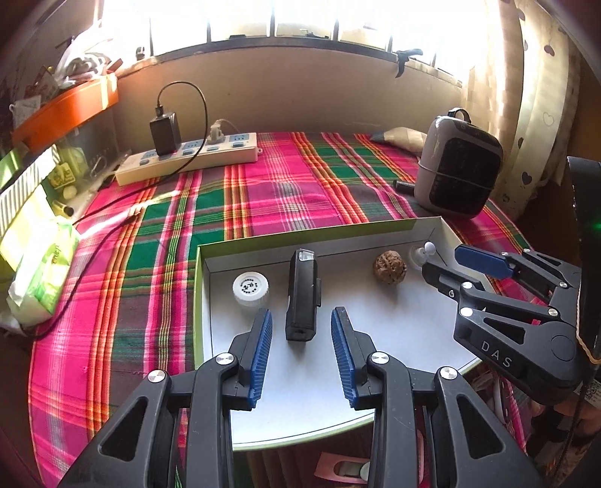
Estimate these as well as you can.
How much distance separates the camera from the point at (157, 297)?
The distance from the camera to the point at (157, 297) is 17.4 centimeters.

Give me the range from the camera to the point at (321, 219).
The camera sees the point at (321, 219) at a depth of 24.9 centimeters.

is the point at (457, 345) closer than 38 centimeters to the camera
yes

Please report the distance between the lens and the point at (382, 284).
The distance between the lens and the point at (382, 284) is 19.4 centimeters.

